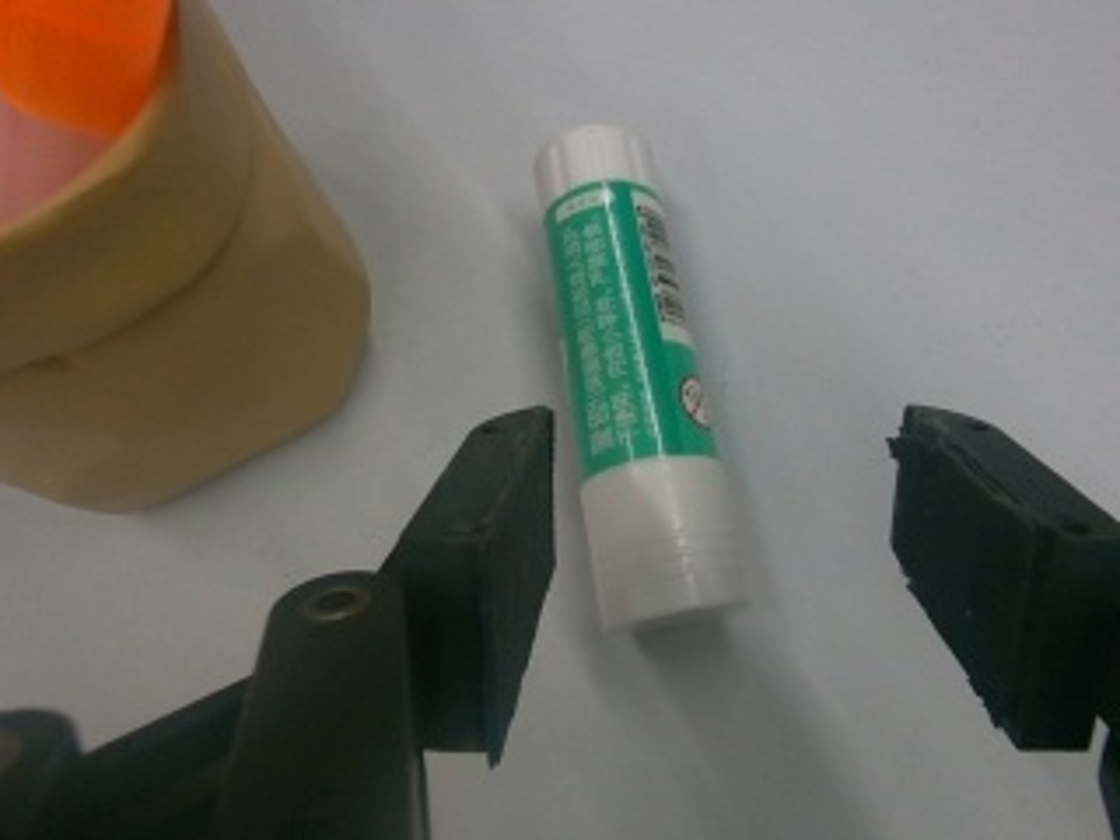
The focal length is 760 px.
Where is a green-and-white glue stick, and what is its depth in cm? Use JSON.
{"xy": [635, 369], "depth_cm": 13.0}
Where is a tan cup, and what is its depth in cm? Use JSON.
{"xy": [141, 351], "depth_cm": 10.0}
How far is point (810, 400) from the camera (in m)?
0.157
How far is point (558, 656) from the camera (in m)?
0.138
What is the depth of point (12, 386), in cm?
9.4
